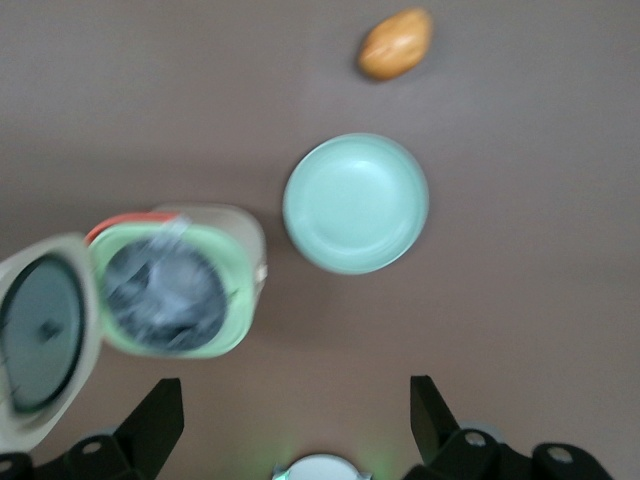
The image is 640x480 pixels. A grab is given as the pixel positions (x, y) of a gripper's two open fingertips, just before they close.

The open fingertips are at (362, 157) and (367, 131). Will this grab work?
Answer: Yes

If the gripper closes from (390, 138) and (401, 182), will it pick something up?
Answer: No

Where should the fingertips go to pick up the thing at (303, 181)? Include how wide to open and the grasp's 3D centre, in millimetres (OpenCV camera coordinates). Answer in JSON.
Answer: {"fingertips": [[384, 180], [407, 140]], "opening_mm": 64, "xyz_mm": [102, -114, 551]}

